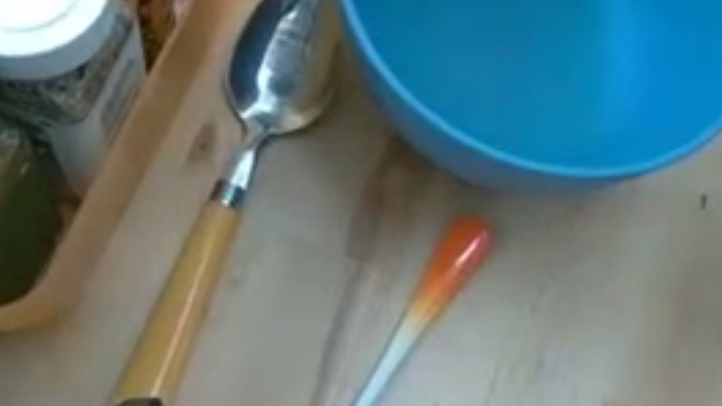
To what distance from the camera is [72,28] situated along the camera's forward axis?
0.730 feet

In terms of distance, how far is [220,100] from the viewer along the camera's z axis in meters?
0.340

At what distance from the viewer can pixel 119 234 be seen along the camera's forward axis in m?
0.315

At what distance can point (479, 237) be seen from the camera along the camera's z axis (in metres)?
0.332

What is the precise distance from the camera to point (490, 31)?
352 millimetres

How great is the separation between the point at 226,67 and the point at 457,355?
0.139 meters

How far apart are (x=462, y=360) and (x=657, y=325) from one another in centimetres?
7.9

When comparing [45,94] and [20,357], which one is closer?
[45,94]

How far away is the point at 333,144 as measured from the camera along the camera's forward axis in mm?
341

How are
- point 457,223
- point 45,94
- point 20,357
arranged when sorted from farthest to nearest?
point 457,223
point 20,357
point 45,94

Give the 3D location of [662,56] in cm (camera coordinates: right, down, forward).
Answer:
(11.8, -5.7, 35.1)

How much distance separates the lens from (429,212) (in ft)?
1.105

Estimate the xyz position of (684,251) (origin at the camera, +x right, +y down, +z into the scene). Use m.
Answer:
(0.127, 0.019, 0.348)

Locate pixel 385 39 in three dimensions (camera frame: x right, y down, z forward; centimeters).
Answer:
(0.9, -6.0, 33.7)

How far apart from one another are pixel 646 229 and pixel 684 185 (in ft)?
0.089

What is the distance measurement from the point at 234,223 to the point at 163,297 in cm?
3.7

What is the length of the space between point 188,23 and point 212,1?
1.9 cm

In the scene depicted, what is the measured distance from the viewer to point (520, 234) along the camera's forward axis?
1.114 ft

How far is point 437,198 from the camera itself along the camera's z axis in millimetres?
339

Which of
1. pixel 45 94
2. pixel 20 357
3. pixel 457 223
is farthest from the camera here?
pixel 457 223

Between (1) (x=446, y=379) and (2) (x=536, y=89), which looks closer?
(1) (x=446, y=379)

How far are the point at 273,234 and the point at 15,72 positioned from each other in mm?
123
